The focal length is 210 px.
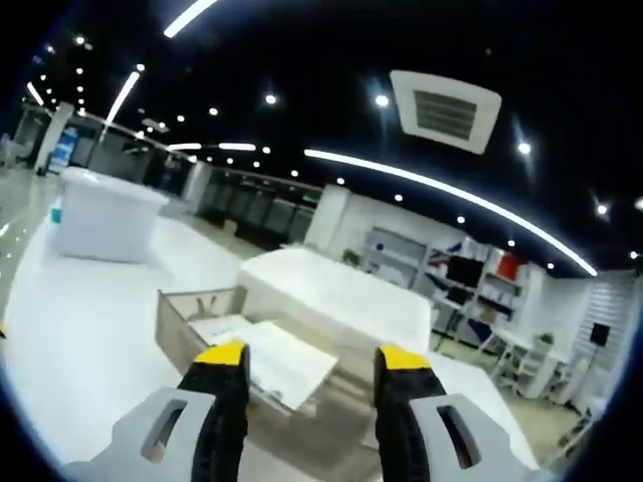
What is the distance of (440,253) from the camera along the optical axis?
4.337 meters

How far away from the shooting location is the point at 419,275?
442.6cm

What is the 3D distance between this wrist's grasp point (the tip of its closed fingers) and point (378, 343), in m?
0.077

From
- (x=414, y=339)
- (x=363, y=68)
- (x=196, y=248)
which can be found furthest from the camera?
(x=363, y=68)

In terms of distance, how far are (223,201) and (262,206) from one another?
1.410 meters

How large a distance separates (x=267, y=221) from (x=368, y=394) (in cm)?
562.5

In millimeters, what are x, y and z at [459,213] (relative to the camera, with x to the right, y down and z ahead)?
(3272, -806, 4014)

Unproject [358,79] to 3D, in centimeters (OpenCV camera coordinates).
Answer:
(46.2, -185.7, 176.1)

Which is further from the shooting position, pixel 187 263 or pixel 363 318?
pixel 187 263

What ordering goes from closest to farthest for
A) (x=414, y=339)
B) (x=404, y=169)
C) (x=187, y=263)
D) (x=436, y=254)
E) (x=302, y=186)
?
(x=414, y=339), (x=187, y=263), (x=404, y=169), (x=436, y=254), (x=302, y=186)

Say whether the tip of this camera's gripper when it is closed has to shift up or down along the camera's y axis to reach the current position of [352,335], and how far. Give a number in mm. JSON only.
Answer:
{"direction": "down", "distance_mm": 28}

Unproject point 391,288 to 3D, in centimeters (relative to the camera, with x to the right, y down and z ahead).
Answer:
(11.6, 6.2, 31.0)

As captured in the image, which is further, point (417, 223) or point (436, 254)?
point (417, 223)

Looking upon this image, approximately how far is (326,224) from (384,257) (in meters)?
1.701

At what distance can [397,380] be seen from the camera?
0.073 m

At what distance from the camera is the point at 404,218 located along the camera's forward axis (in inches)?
194.05

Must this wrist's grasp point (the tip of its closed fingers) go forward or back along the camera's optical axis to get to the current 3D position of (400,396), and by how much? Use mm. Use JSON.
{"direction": "back", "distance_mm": 66}

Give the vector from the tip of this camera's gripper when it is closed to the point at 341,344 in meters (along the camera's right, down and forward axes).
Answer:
(0.013, 0.039, 0.064)

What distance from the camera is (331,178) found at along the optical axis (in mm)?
5259

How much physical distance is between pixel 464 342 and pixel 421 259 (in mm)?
2309

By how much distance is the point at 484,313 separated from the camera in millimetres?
3520

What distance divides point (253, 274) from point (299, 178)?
543.3 cm

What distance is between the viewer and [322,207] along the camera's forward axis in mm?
5521

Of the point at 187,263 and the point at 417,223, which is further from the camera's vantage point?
the point at 417,223

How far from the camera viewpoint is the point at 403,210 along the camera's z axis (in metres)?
4.963

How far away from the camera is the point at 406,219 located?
16.109 ft

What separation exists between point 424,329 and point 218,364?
20.8cm
